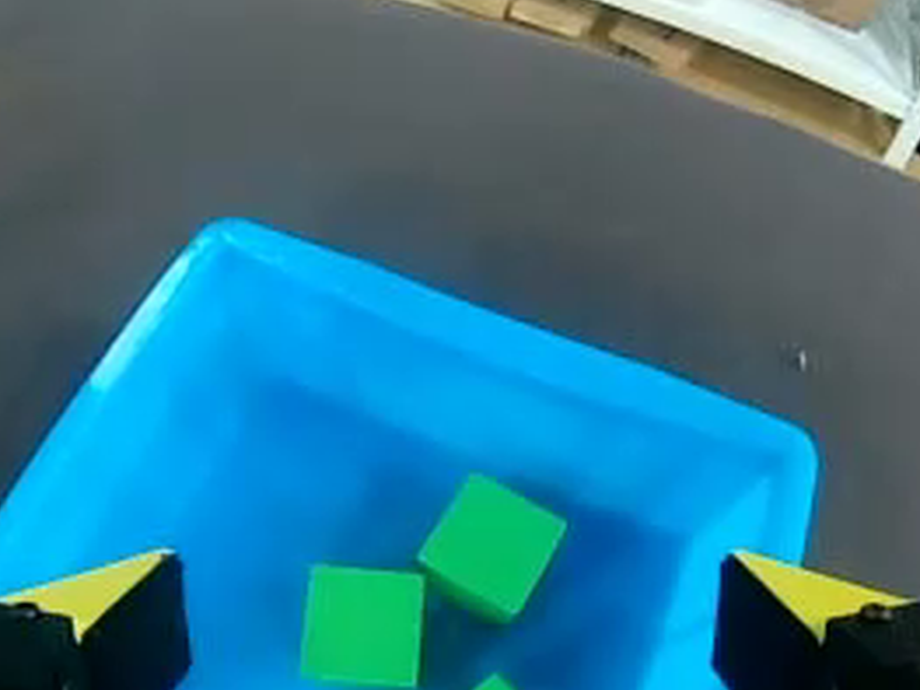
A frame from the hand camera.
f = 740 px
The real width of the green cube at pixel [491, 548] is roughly 2.9 centimetres.
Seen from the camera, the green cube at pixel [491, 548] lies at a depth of 18.3 centimetres.
